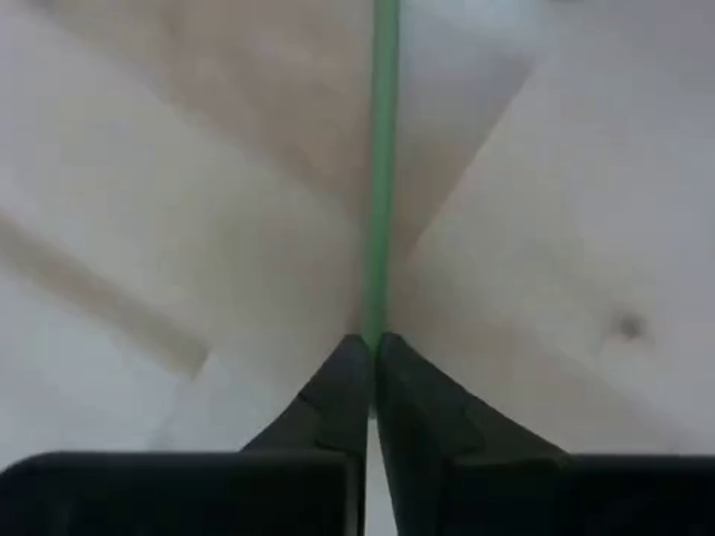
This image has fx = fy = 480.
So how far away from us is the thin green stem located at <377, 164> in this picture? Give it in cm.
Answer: Its depth is about 9.7 centimetres.
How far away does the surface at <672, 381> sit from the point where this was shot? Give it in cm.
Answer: Depth: 10.5 centimetres.
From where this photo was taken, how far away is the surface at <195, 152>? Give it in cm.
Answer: Around 9.9 centimetres.
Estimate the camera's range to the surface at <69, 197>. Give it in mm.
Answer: About 102 millimetres from the camera.
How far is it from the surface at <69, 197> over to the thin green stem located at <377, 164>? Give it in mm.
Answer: About 68 millimetres apart.
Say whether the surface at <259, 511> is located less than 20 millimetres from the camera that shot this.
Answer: no
